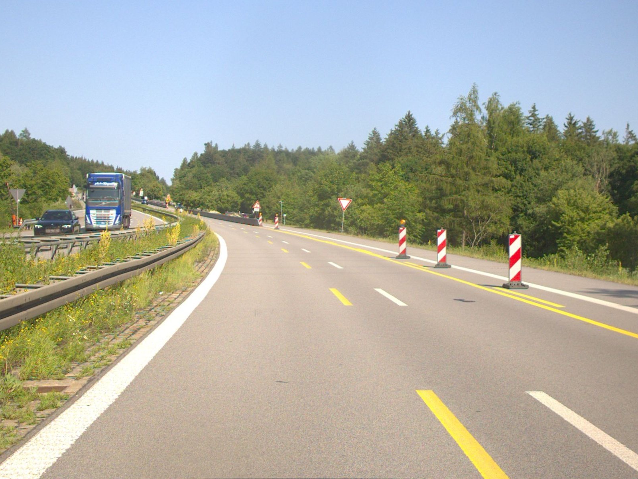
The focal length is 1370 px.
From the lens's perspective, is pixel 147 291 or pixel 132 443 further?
pixel 147 291

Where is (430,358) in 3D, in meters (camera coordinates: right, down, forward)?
(1.25, 1.32, 15.34)

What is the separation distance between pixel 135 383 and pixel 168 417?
2236 mm

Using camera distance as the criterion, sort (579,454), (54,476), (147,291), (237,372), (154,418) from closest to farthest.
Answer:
1. (54,476)
2. (579,454)
3. (154,418)
4. (237,372)
5. (147,291)

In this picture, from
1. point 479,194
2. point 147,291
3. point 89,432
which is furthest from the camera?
point 479,194

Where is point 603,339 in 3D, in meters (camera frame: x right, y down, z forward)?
(3.65, 1.28, 17.59)

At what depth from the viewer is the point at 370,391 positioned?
12.4 m

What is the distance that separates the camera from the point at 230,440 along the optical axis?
958 centimetres

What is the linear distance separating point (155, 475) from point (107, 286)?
10720 mm

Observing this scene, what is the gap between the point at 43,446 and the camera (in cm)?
930

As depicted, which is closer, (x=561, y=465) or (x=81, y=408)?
(x=561, y=465)

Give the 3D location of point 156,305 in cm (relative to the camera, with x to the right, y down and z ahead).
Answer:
(-276, 112, 2314)

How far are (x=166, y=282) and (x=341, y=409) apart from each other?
1635cm

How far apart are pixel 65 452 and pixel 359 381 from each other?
4547 millimetres

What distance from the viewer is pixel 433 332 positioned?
739 inches

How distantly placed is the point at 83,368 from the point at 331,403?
3.47 m

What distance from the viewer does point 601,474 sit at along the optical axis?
329 inches

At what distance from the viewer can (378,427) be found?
33.7 feet

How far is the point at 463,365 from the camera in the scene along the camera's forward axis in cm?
1461

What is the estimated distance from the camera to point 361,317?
21635 mm

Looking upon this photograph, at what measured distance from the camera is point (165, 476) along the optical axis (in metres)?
8.25

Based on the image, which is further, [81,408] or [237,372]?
[237,372]

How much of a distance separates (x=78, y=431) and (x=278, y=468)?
2.18 metres
